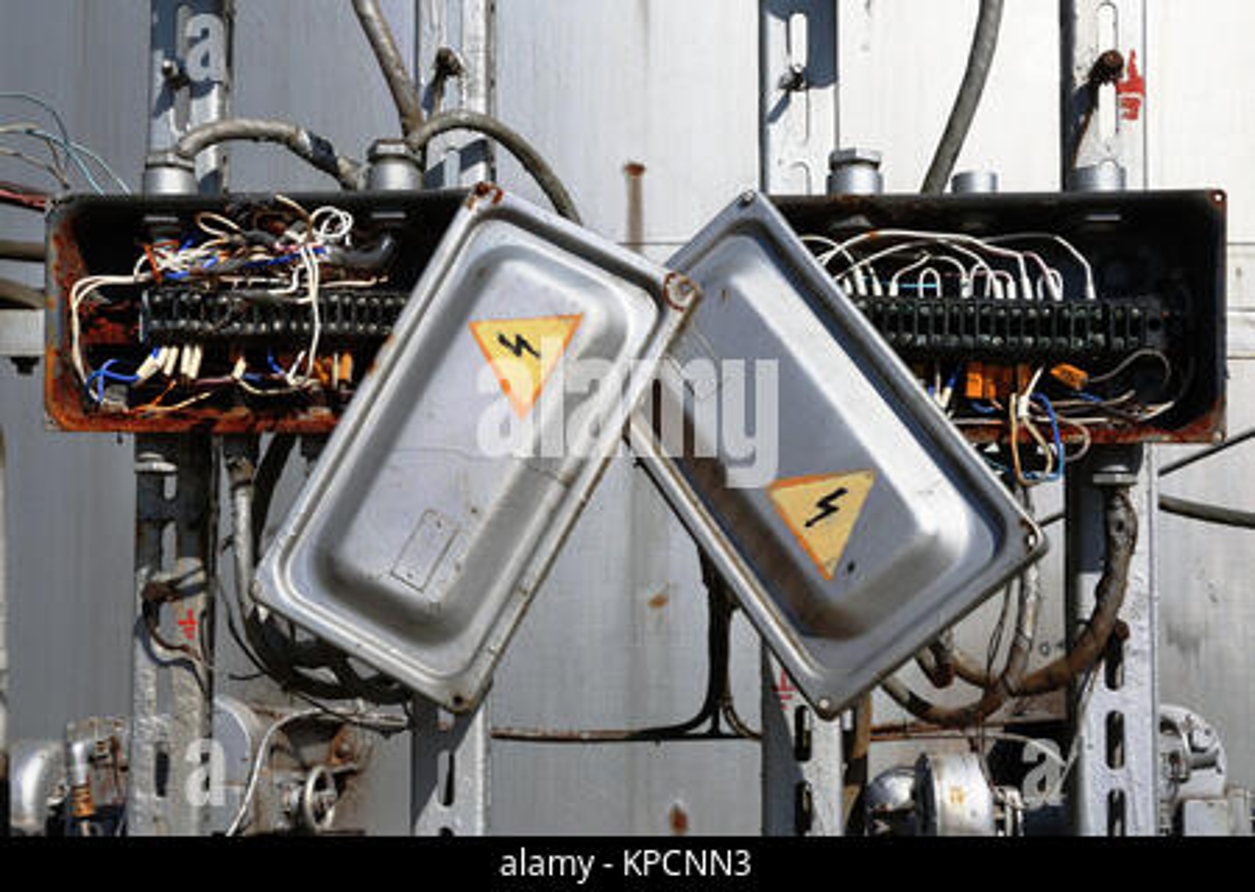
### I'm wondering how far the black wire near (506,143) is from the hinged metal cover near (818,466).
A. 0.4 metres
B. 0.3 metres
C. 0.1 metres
A.

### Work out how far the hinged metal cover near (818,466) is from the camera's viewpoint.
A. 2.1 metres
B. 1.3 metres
B.

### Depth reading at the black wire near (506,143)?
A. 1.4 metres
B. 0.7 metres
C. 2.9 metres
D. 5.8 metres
A.

